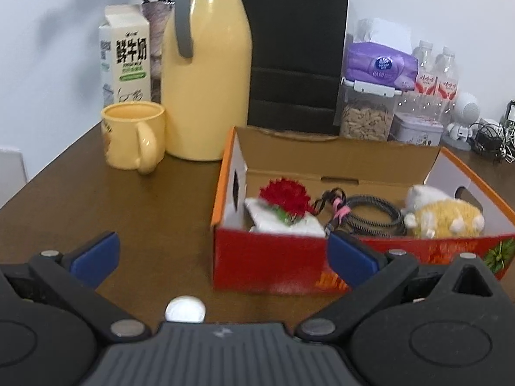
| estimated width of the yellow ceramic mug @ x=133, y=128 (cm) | 9 |
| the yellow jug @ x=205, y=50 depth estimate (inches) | 17 |
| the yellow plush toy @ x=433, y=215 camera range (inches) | 11 |
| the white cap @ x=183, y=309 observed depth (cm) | 23 |
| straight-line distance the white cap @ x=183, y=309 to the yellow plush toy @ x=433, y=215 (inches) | 10 |
